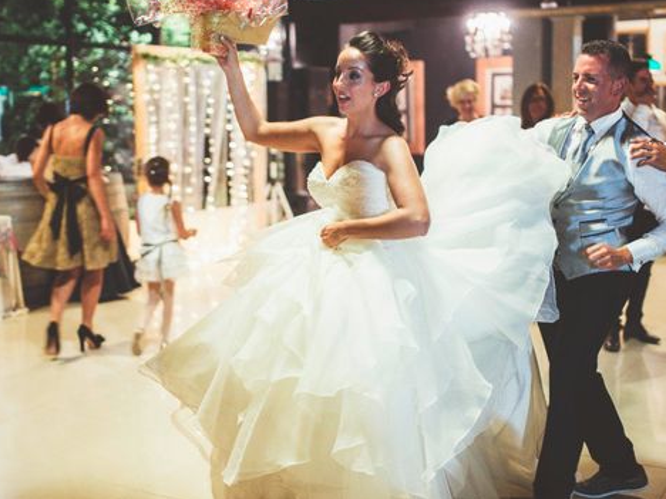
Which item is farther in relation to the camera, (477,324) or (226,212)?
(226,212)

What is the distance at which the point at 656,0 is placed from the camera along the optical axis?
344 inches

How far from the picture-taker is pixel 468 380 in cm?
296

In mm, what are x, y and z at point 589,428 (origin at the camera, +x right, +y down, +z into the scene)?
(966, 675, 3580)

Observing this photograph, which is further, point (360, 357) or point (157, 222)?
point (157, 222)

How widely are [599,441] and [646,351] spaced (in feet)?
8.28

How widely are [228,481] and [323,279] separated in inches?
27.3

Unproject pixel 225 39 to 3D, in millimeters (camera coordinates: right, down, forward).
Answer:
(-364, -714, 3238)

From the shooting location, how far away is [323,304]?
9.78 ft

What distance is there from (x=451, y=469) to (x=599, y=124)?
1.26m

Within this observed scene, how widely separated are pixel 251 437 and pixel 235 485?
381 mm

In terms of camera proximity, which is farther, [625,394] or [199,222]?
[199,222]

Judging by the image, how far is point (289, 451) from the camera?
9.34ft

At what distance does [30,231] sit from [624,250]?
555cm

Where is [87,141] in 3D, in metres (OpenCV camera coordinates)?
(-1.52, -0.67, 5.91)

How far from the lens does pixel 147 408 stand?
4.84m

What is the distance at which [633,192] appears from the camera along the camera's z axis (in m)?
3.20

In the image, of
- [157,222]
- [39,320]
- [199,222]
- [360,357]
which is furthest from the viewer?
[199,222]

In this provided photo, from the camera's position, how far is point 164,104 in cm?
966

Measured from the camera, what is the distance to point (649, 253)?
3.10 meters

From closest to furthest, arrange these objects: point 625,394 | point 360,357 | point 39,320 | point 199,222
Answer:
1. point 360,357
2. point 625,394
3. point 39,320
4. point 199,222

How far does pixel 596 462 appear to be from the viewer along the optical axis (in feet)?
12.2

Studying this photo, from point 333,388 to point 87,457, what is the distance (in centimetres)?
182
